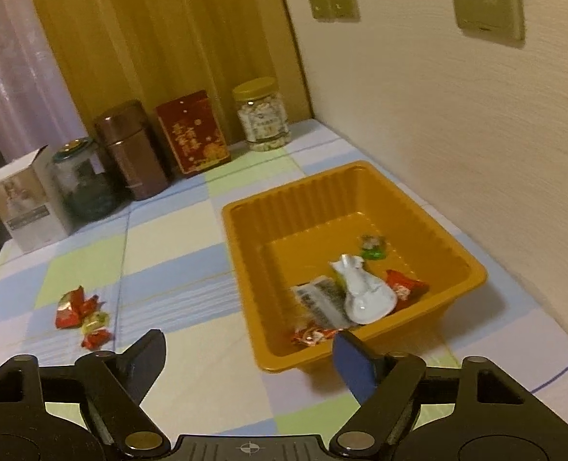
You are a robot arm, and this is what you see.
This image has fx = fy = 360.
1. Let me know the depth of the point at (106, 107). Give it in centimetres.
68.2 cm
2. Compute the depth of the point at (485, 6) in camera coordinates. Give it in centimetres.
23.8 cm
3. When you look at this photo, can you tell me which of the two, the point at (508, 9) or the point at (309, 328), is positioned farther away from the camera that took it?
The point at (309, 328)
